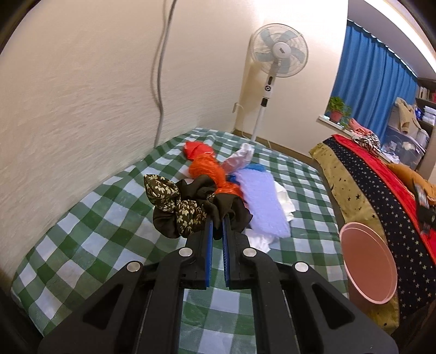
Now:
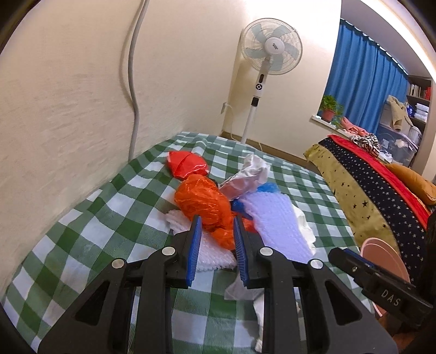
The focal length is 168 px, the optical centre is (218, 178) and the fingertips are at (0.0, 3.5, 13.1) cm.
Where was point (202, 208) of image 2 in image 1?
[205, 172]
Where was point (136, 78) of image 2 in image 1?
[163, 86]
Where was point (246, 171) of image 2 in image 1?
[237, 153]
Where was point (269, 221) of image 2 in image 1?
[254, 191]
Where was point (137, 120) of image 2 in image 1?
[162, 117]
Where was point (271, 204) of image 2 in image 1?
[257, 178]
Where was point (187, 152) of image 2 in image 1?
[199, 143]
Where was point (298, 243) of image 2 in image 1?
[277, 209]
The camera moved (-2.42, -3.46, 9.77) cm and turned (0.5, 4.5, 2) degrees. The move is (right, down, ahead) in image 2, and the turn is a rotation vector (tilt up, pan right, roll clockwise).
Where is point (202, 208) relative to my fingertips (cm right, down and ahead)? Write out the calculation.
In image 1: (205, 172)
Lens distortion: small
Without the rotation = (205, 172) rotated by (-0.5, -4.5, -2) degrees = (191, 174)
Disparity in y = 174 - 208 = -34 px
Pixels from centre = 174 - 178 = -4 px
Depth = (focal length * move down - pixels from centre * move ahead) / disparity = (168 * (-3.46) - (-4) * 9.77) / (-34) = (-581.28 - (-39.08)) / (-34) = -542.2 / (-34) = 15.9 cm
Right of the camera = (x - centre x) * depth / focal length = (202 - 218) * 15.9 / 168 = -1.5 cm
Down from the camera = (y - centre y) * depth / focal length = (208 - 178) * 15.9 / 168 = 2.8 cm
Offset = (right, down, depth) - fingertips = (-1.5, 2.8, 15.9) - (0.0, 3.5, 13.1) = (-1.5, -0.7, 2.8) cm
Would closing now pinch that exact spot? no
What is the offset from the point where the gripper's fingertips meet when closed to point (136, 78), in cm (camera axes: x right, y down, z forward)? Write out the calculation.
In image 1: (163, 86)
Lens distortion: too large to triangulate
Depth: about 21.1 cm
Right of the camera: about -13.0 cm
Down from the camera: about -15.9 cm
Offset = (right, down, depth) - fingertips = (-13.0, -15.9, 21.1) - (0.0, 3.5, 13.1) = (-13.0, -19.4, 8.0) cm
Would closing now pinch that exact spot? no
